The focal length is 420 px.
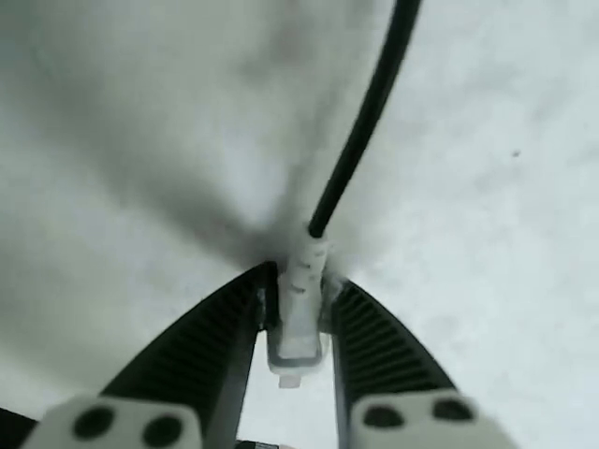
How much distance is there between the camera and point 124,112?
0.306ft

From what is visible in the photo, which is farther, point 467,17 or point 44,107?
point 44,107

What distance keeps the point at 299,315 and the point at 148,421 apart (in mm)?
50

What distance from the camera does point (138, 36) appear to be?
0.265 ft

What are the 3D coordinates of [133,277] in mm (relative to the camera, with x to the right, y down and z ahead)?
(-49, 18, 130)

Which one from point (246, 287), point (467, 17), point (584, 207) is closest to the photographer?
point (467, 17)

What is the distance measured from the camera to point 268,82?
83 mm

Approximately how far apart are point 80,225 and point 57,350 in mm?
72

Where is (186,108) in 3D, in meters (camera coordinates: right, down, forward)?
(-0.023, -0.023, 0.090)

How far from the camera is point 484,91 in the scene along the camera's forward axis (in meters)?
0.079

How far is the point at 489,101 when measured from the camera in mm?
80

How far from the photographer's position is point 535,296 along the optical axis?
112mm

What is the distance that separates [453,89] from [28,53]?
0.277 feet

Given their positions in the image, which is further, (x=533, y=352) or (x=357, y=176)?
(x=533, y=352)

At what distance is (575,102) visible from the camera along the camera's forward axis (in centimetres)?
7.8

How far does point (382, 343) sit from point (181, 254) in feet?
0.197

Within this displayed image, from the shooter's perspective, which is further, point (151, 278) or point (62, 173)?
point (151, 278)

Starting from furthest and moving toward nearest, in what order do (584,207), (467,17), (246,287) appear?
(246,287) → (584,207) → (467,17)

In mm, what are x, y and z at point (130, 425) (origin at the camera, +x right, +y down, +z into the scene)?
(-28, 36, 74)

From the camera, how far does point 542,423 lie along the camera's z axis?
0.153 metres

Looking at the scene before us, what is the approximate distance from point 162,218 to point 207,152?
27mm

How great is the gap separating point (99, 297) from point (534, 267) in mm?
128

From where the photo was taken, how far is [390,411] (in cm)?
7.8
